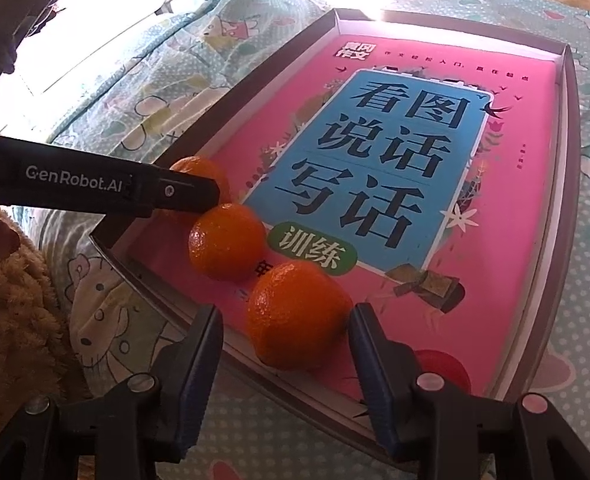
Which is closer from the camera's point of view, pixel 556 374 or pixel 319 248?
pixel 556 374

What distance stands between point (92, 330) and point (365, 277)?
171mm

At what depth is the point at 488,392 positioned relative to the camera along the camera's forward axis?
0.12 m

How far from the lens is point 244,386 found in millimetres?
157

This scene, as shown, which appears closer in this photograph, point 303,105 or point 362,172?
point 362,172

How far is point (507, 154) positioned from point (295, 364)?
0.17 meters

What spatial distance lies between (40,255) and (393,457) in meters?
0.28

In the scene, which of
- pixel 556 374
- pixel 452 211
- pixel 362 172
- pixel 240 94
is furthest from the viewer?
pixel 240 94

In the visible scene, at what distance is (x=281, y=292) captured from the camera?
4.90 inches

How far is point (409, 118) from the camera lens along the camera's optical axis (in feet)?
0.73

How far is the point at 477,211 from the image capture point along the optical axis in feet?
0.56

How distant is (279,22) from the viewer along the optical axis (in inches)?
14.89

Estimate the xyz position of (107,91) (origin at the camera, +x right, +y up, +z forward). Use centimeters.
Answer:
(-25.4, 19.8, 41.3)

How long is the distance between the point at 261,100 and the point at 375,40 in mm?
127

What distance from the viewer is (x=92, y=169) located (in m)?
0.10

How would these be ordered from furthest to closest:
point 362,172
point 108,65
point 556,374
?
point 108,65 > point 362,172 > point 556,374

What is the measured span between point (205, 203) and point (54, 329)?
5.66 inches

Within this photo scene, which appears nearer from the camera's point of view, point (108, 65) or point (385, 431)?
point (385, 431)

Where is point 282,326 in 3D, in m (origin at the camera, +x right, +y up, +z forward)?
(-0.004, -0.029, 0.120)

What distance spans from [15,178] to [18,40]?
0.157 ft

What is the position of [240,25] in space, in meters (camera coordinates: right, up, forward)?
(-0.068, 0.270, 0.395)

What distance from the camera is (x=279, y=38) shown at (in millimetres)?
350

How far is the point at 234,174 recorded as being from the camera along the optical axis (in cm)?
23.1
